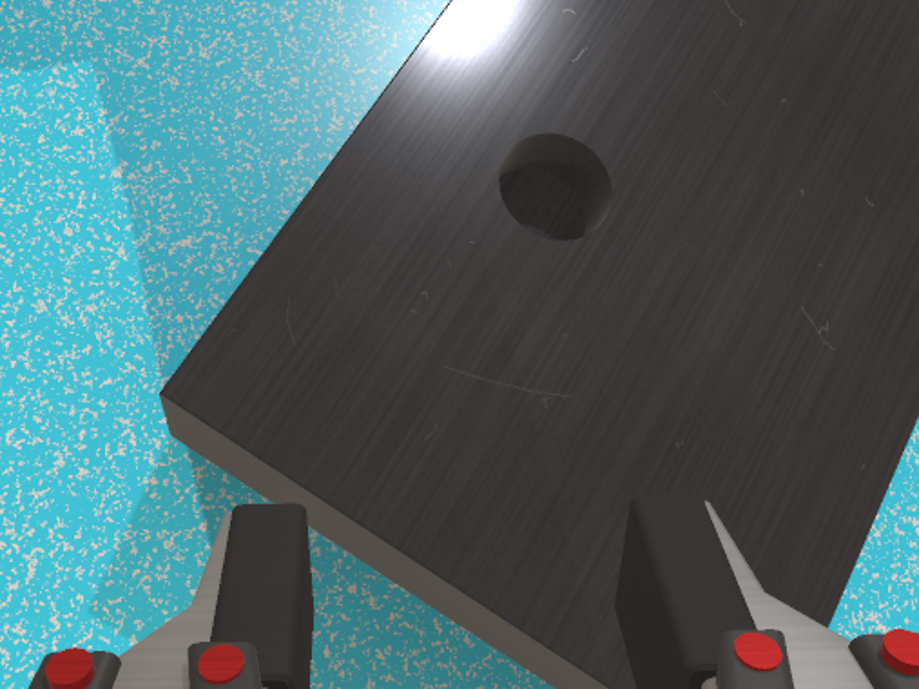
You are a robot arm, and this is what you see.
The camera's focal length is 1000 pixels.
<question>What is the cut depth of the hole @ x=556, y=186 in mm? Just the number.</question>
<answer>16</answer>
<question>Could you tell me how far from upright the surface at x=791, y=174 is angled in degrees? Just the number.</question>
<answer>90</answer>
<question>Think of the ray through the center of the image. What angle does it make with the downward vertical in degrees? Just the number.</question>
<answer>21</answer>
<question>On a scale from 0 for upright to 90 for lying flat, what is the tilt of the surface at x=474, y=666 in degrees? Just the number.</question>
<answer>90</answer>
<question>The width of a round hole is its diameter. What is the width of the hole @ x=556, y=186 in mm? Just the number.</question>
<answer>24</answer>
